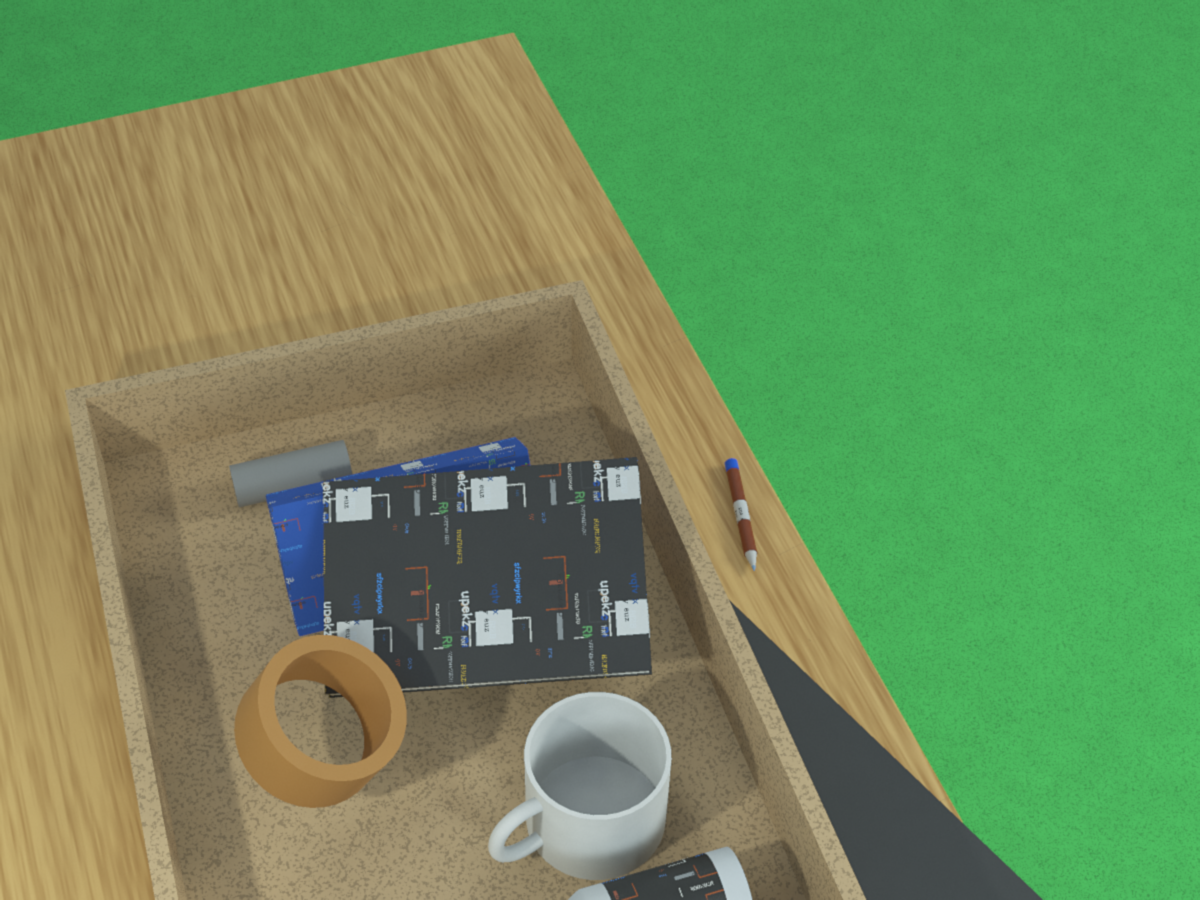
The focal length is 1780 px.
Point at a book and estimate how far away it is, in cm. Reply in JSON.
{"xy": [491, 574], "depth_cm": 118.5}
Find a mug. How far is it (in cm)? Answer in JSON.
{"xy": [591, 777], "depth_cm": 118.5}
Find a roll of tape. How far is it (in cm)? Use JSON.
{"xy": [349, 680], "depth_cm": 114.6}
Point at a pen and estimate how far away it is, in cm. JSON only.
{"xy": [741, 511], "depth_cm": 133.3}
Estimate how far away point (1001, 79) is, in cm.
317.7
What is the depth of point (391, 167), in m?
1.60
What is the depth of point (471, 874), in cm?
114.2
